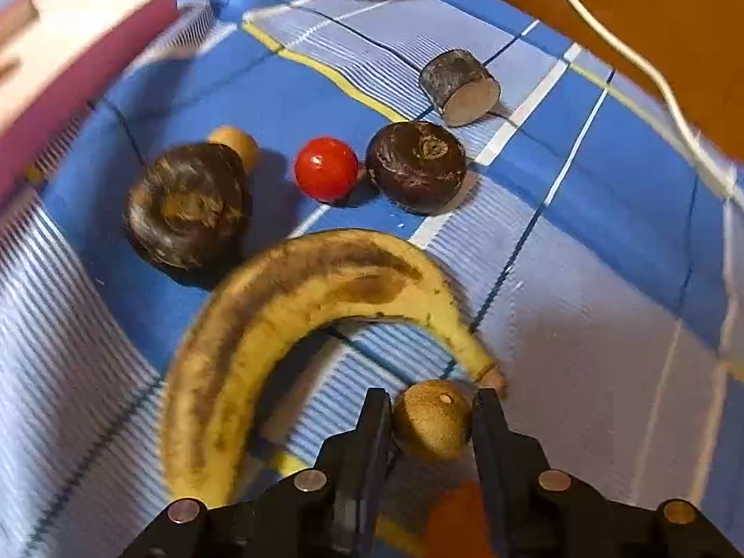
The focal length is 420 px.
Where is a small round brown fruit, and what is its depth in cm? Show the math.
Pixel: (433, 420)
Opposite edges: (427, 456), (437, 380)
Apparent size = sqrt((437 - 427)^2 + (456 - 380)^2) = 77 px
Real size: about 2.2 cm
Depth = focal length * real size / apparent size = 420 * 2.2 / 77 = 12.0 cm
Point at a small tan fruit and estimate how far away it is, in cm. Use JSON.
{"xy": [235, 142], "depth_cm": 14.3}
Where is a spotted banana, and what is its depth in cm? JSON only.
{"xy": [296, 318], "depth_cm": 12.0}
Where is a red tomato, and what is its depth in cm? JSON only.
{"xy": [325, 168], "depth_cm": 15.4}
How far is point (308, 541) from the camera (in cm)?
6.4
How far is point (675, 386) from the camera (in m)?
0.175
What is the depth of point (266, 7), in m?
0.214
